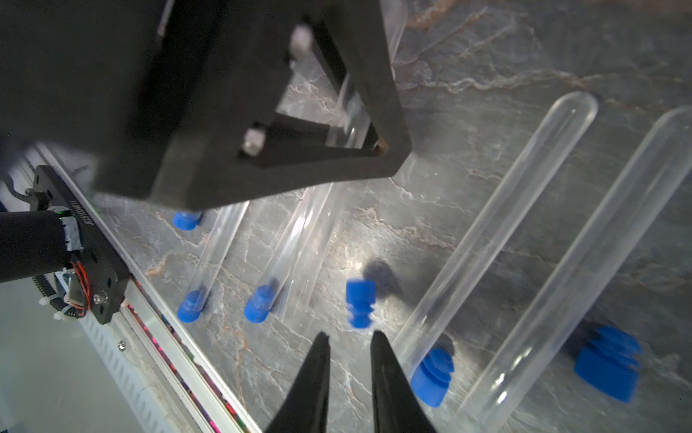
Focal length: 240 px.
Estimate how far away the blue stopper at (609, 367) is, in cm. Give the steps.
Physical size ≈ 2.2 cm
Edges: (599, 390), (625, 333)
Apparent size = √((625 - 599)² + (390 - 333)²) = 63 px
Depth = focal length × physical size / apparent size = 240 × 2.2 / 63 = 8.4 cm
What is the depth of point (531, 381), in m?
0.108
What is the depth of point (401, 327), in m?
0.129
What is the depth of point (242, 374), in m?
0.181
